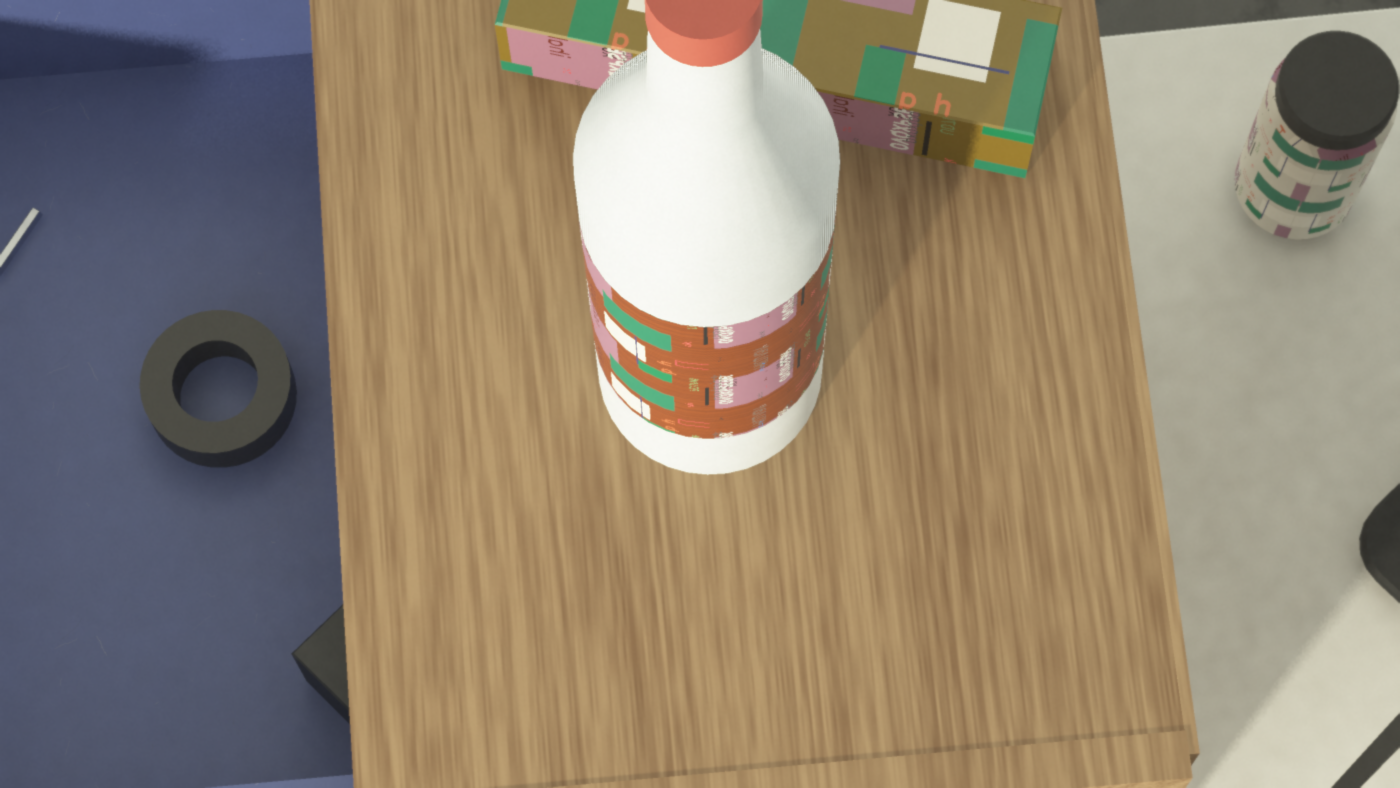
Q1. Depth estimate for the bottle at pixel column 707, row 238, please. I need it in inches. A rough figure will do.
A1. It's about 35 inches away.

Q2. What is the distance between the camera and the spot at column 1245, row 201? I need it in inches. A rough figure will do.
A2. 64 inches or so.

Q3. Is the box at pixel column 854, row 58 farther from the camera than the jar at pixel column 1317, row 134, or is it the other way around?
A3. The jar is the farther one.

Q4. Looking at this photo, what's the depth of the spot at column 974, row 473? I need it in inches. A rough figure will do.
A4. The camera is 42 inches from the spot at column 974, row 473.

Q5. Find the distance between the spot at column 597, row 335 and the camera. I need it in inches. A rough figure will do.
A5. Estimated at 40 inches.

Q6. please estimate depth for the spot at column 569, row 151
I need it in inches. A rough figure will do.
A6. I'd estimate 44 inches.

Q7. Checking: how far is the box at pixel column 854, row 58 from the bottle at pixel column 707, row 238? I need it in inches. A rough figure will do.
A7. 8 inches

